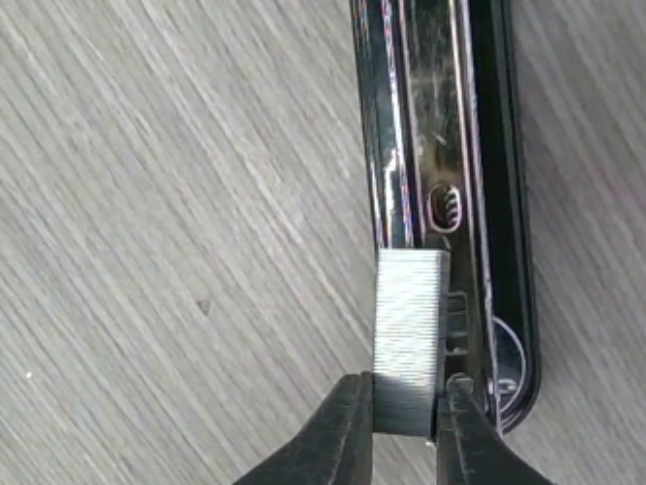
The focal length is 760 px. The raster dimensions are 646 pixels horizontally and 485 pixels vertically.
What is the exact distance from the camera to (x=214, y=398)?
0.638 feet

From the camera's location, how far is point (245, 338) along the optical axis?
190 mm

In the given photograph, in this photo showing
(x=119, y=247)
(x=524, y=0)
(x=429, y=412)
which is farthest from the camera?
(x=119, y=247)

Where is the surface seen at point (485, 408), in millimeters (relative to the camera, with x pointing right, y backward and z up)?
(34, -154, -35)

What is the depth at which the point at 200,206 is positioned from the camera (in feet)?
0.608

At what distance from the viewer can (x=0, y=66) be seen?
18.7 centimetres

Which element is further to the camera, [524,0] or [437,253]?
[524,0]

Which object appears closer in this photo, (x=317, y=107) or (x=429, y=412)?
(x=429, y=412)

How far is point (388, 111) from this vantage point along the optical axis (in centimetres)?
14.9

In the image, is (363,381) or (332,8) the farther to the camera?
(332,8)

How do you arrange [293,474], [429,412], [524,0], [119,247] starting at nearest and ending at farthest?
1. [293,474]
2. [429,412]
3. [524,0]
4. [119,247]

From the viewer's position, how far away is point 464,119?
0.474 ft

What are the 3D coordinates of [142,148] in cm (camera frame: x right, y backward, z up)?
(-4.1, -18.5, 2.1)

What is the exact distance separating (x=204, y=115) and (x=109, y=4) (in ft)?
0.102

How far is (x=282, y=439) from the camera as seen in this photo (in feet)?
0.635

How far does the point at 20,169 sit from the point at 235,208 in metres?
0.053

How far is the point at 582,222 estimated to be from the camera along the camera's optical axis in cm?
16.9

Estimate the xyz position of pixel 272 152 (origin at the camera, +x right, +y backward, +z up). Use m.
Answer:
(-0.011, -0.179, 0.020)

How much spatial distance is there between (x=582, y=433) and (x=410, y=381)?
0.067m

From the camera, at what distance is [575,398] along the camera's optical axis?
0.582 ft

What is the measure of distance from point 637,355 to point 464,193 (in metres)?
0.065

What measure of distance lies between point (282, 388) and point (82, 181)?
6.9 cm

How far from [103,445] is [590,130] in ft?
0.476
